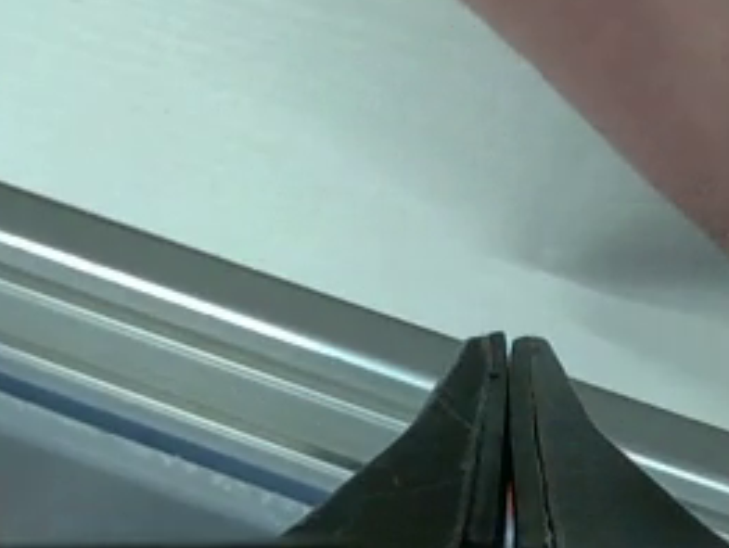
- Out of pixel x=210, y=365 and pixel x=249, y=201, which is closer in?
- pixel x=249, y=201
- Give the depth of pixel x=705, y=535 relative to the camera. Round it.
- 3 inches
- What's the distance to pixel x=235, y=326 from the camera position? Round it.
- 8 inches
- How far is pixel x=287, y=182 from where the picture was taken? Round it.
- 7 inches
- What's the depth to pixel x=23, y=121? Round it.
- 7 inches
